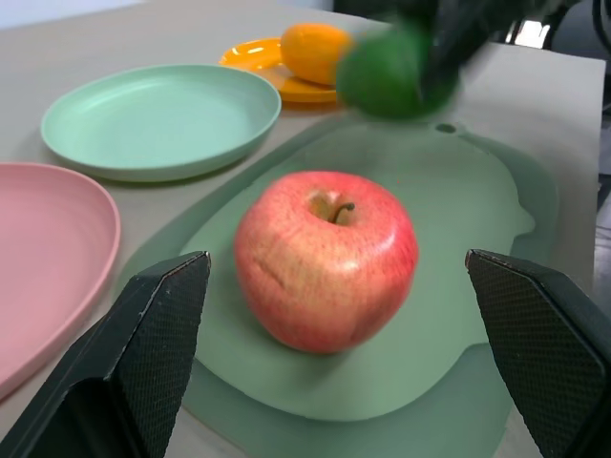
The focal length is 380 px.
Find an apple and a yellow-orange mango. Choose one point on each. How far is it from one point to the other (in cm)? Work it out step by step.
Apple: pixel (326, 259), depth ≈ 13.8 cm
Yellow-orange mango: pixel (315, 50), depth ≈ 38.7 cm
Difference in the image plane ≈ 19.8 cm
Depth difference = 38.7 − 13.8 = 24.9 cm
Total distance = √(difference in the image plane² + depth difference²) = √(19.8² + 24.9²) = 31.8 cm
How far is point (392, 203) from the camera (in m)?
0.16
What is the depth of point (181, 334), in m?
0.08
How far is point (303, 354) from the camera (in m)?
0.17
